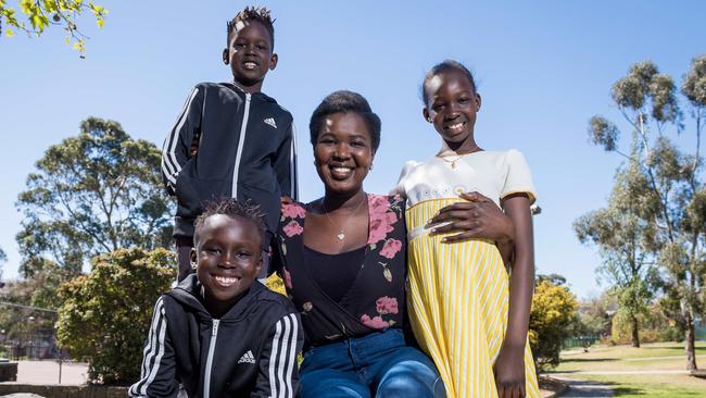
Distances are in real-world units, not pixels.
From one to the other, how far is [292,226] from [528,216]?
955 mm

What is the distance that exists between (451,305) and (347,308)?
41 cm

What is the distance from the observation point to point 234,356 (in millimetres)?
2178

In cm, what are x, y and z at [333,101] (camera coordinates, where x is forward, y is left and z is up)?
(254, 8, 40)

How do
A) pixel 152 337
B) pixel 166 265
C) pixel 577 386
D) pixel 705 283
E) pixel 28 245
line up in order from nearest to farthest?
pixel 152 337 < pixel 166 265 < pixel 577 386 < pixel 705 283 < pixel 28 245

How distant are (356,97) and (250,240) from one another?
0.76 meters

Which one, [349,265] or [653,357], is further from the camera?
[653,357]

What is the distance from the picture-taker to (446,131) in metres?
2.60

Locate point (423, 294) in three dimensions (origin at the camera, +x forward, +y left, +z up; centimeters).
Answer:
(232, -26, -36)

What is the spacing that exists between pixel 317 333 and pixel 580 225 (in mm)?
31259

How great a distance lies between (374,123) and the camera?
2574mm

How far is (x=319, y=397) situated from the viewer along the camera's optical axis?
2104 millimetres

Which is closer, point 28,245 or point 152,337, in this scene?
point 152,337

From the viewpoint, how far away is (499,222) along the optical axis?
7.64 ft

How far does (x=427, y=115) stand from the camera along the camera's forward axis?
8.85ft

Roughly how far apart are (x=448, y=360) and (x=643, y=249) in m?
28.9

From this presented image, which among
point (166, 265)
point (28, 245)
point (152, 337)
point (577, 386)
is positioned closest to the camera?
point (152, 337)

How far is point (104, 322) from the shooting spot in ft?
42.2

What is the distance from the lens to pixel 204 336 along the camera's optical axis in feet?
7.16

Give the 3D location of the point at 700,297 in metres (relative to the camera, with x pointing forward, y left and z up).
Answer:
(25.89, -14.53, -4.12)

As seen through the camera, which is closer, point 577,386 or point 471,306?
point 471,306

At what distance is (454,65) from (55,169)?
3212 cm

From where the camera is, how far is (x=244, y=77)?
9.43 ft
